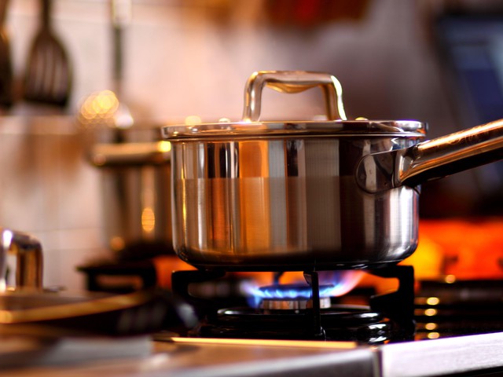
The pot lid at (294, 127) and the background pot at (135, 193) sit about fifty-four centimetres from each other.
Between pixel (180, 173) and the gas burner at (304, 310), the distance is twelve centimetres.
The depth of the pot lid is ninety centimetres.
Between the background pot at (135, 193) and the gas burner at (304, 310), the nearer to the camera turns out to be the gas burner.
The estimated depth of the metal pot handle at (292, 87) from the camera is ninety-eight centimetres.
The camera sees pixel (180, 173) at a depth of ninety-five centimetres.
